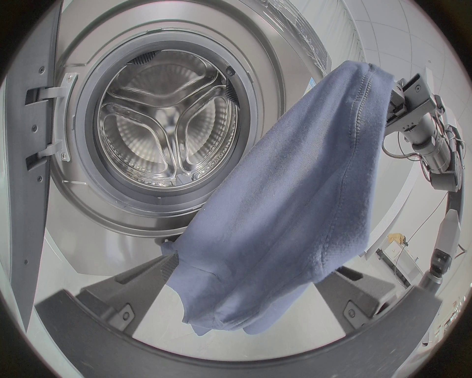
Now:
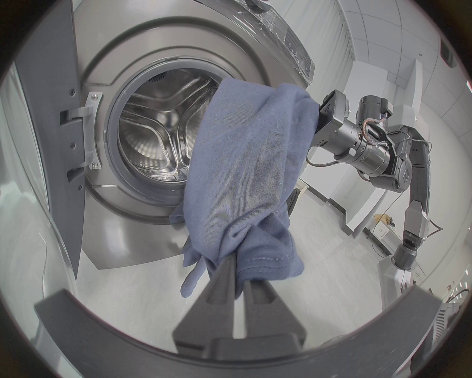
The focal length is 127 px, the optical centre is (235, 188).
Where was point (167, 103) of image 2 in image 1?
[166, 100]
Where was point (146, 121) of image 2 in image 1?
[143, 118]
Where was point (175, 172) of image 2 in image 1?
[172, 178]
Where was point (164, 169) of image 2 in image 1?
[160, 174]
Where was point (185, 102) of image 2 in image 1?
[187, 100]
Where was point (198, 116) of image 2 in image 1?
[200, 117]
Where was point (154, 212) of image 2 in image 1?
[130, 221]
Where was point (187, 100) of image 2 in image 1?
[189, 97]
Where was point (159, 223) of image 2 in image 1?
[138, 235]
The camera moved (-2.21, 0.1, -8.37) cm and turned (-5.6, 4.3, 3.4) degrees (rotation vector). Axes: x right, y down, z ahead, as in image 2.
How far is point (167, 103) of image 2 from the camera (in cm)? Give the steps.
Same point in image 1: (166, 100)
Lens distortion: too large to triangulate
Depth ~ 37.4 cm
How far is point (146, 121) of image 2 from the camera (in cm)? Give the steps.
Same point in image 1: (143, 118)
Lens distortion: too large to triangulate
Depth ~ 37.2 cm
